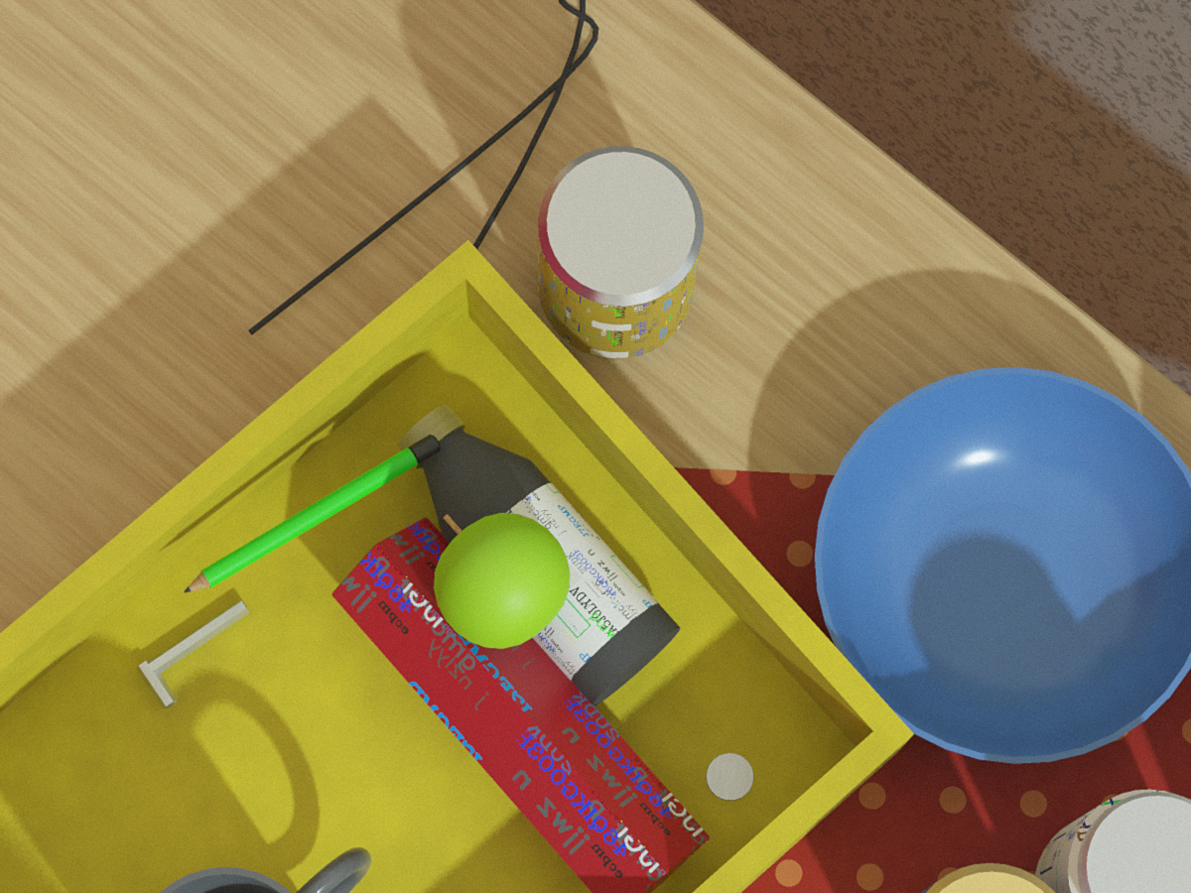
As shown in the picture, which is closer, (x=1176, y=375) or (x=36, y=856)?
(x=36, y=856)

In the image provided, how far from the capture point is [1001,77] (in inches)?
79.97

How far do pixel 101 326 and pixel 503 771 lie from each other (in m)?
0.293

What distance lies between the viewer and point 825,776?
4.826 feet

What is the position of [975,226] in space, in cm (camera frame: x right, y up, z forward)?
(18.2, 10.5, 160.3)

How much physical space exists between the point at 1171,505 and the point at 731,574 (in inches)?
8.38

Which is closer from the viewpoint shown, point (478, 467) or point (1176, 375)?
point (478, 467)

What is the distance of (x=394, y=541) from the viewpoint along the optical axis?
4.951 feet

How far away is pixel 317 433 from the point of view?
5.090 feet

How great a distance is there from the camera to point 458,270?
1516 millimetres

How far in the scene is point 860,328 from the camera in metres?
1.591

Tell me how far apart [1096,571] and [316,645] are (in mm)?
366

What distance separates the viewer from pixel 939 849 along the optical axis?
154.0 centimetres

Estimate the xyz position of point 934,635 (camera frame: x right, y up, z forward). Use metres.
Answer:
(0.158, -0.088, 1.556)

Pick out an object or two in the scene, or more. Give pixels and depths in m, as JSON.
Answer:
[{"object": "pen", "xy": [316, 513], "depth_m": 1.503}]

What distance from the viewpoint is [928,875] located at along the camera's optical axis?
1.537 m

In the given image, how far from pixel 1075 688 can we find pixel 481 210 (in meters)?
0.360
